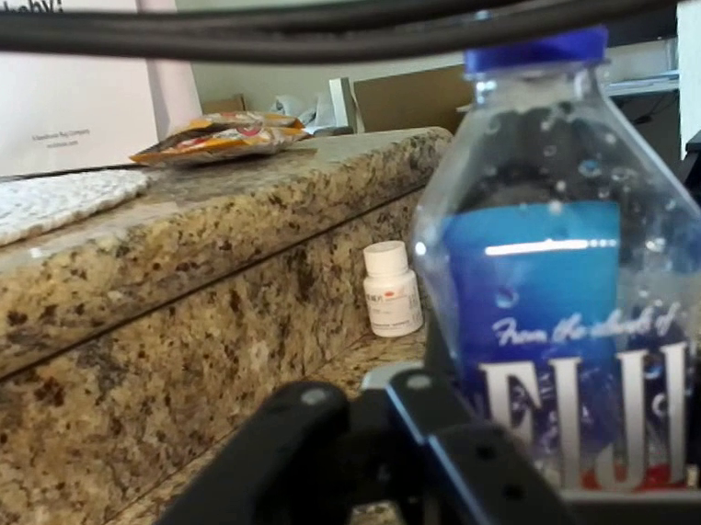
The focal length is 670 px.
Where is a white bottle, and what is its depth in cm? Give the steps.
Pixel: (390, 283)
Endpoints: (384, 241), (398, 336)
Apparent size = sqrt((398 - 384)**2 + (336 - 241)**2) = 96 px
Actual size ~ 6.2 cm
Depth = focal length * actual size / apparent size = 670 * 6.2 / 96 = 43.3 cm
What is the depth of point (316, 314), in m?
0.391
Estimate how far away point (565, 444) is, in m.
0.129
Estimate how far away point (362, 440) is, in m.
0.117
